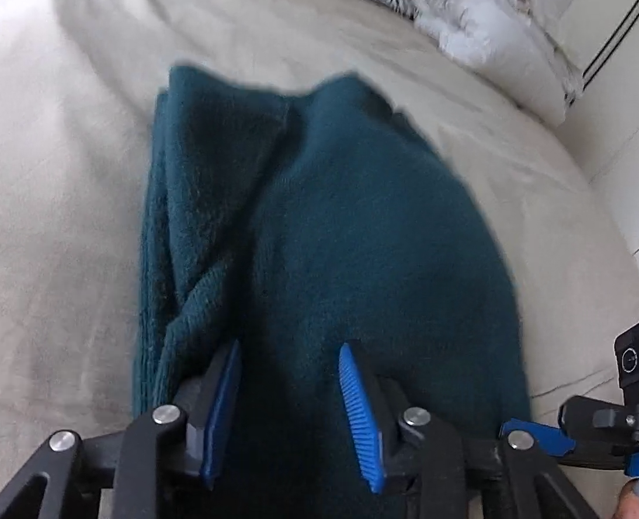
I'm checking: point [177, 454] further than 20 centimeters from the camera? No.
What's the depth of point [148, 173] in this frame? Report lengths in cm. 17.3 centimeters.
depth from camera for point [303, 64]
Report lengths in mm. 367 millimeters.
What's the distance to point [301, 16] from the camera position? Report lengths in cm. 53.0 centimeters.
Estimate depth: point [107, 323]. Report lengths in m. 0.121 meters.
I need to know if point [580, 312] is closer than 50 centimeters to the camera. Yes.
